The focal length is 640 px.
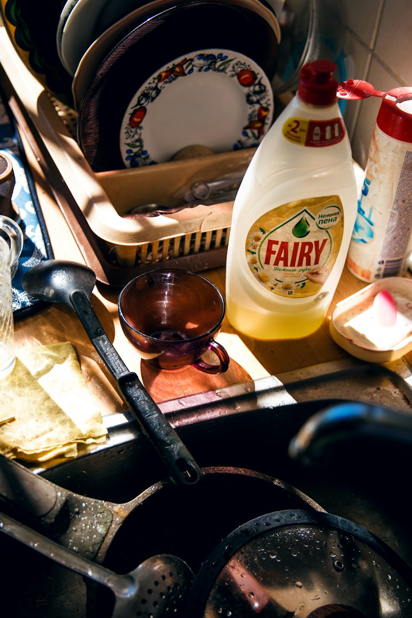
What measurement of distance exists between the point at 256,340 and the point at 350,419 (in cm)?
53

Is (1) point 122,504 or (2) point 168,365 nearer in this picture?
(1) point 122,504

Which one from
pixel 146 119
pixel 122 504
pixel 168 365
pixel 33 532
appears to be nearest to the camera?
pixel 33 532

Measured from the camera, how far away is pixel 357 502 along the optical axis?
31.6 inches

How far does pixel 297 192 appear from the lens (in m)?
0.69

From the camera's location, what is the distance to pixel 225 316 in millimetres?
860

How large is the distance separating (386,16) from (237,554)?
0.76 metres

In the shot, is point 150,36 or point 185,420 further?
point 150,36

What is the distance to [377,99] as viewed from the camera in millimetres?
953

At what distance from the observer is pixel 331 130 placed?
663 mm

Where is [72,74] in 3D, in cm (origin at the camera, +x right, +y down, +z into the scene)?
(-21, -37, 101)

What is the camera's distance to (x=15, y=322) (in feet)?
2.73

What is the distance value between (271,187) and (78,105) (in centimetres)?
39

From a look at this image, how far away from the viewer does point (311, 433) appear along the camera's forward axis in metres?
0.32

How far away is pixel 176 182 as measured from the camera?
0.97 metres

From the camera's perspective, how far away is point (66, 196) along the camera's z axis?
990 millimetres

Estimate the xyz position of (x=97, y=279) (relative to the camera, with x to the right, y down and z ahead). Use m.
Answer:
(-0.15, -0.04, 0.88)

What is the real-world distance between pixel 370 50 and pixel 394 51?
67 millimetres

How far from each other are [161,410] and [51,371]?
146 mm

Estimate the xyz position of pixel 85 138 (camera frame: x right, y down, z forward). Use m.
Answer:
(-0.17, -0.24, 0.93)

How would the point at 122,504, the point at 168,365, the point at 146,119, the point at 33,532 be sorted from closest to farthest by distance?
the point at 33,532 < the point at 122,504 < the point at 168,365 < the point at 146,119

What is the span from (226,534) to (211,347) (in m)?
0.22

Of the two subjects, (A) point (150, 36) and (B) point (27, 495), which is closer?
(B) point (27, 495)
